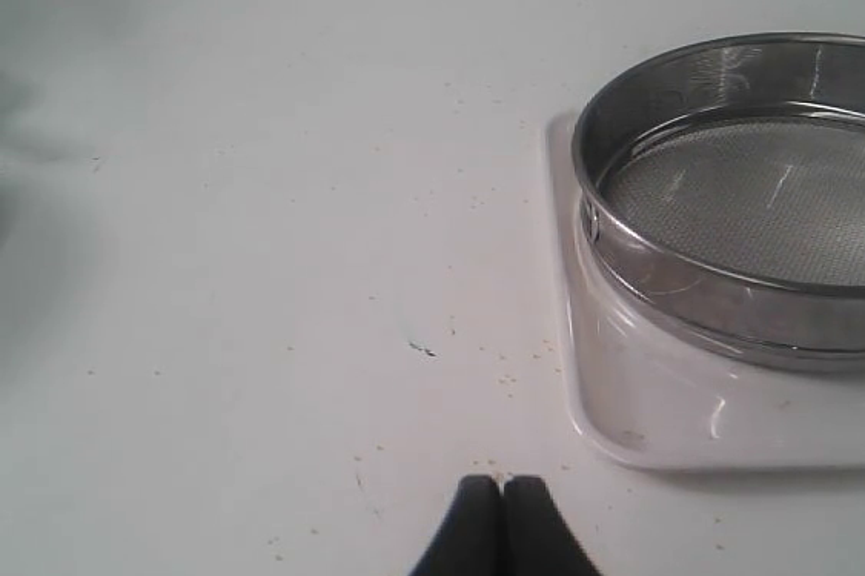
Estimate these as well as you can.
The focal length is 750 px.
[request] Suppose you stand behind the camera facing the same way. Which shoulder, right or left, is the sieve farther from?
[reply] left
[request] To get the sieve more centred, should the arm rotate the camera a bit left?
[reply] no
